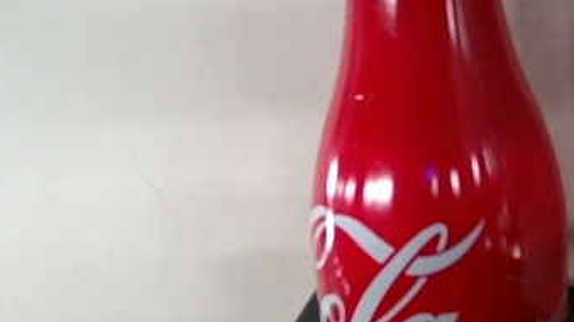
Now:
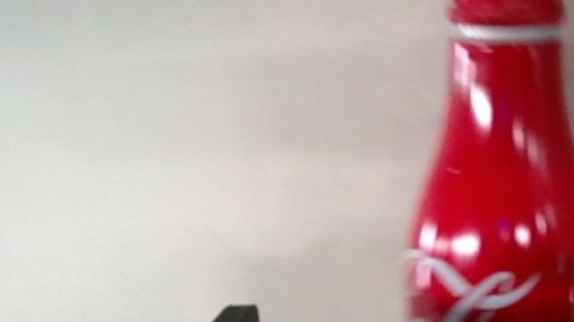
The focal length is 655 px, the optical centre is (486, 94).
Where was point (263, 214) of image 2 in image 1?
[191, 151]
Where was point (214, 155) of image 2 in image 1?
[131, 84]
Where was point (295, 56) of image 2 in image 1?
out of view
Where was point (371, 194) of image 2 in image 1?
[311, 122]
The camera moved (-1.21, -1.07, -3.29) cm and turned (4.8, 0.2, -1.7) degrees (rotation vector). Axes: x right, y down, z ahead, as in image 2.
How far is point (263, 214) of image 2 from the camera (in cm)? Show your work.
Same point in image 1: (191, 151)
Lens distortion: small
Corrected for the turn = (191, 151) rotated by (-4.8, -0.2, 1.7) degrees = (183, 198)
Parallax in x = 183 - 263 = -80 px
Pixels from centre = 183 - 486 = -303 px
Depth = (focal length * move right - pixels from centre * move ahead) / parallax = (655 * (-1.21) - (-303) * (-3.29)) / (-80) = (-792.55 - 996.87) / (-80) = -1789.42 / (-80) = 22.4 cm
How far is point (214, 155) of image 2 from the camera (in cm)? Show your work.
Same point in image 1: (131, 84)
Lens distortion: small
Corrected for the turn = (131, 84) rotated by (-4.8, -0.2, 1.7) degrees = (127, 128)
Parallax in x = 127 - 214 = -87 px
Pixels from centre = 127 - 486 = -359 px
Depth = (focal length * move right - pixels from centre * move ahead) / parallax = (655 * (-1.21) - (-359) * (-3.29)) / (-87) = (-792.55 - 1181.11) / (-87) = -1973.66 / (-87) = 22.7 cm
